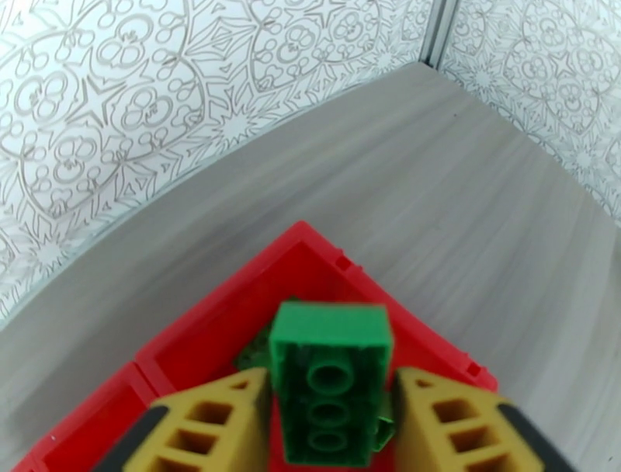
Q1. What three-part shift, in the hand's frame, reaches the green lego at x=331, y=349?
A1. 0.0 inches to the left, 0.9 inches up, 0.2 inches back

